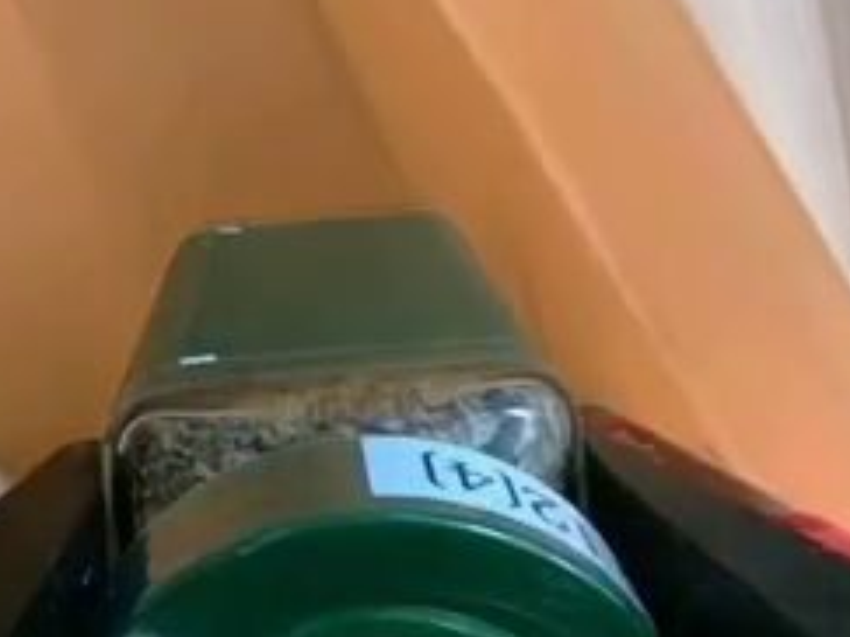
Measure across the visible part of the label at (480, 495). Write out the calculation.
True size ≈ 1.9 cm
Edge pixels: (360, 447), (604, 544)
Apparent size = sqrt((604 - 360)^2 + (544 - 447)^2) = 263 px
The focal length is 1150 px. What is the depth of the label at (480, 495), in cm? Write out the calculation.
Distance = focal length * true size / apparent size = 1150 * 1.9 / 263 = 8.3 cm
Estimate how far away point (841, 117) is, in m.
0.227
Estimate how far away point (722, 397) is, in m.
0.232
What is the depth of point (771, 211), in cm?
22.8
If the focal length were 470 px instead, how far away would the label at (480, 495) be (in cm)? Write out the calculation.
Distance = focal length * true size / apparent size = 470 * 1.9 / 263 = 3.4 cm
